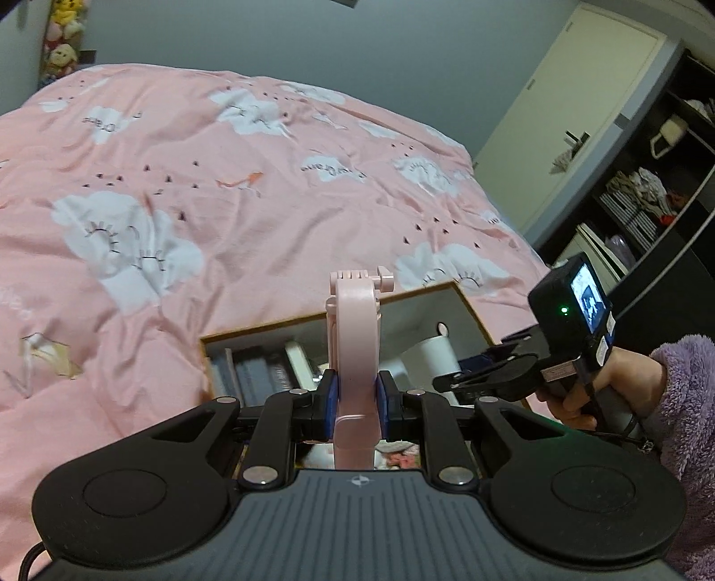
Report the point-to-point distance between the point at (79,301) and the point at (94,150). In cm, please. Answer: 36.5
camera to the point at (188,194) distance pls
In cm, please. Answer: 43.3
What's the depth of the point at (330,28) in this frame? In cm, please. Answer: 150.5
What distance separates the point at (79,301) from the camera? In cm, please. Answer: 27.8
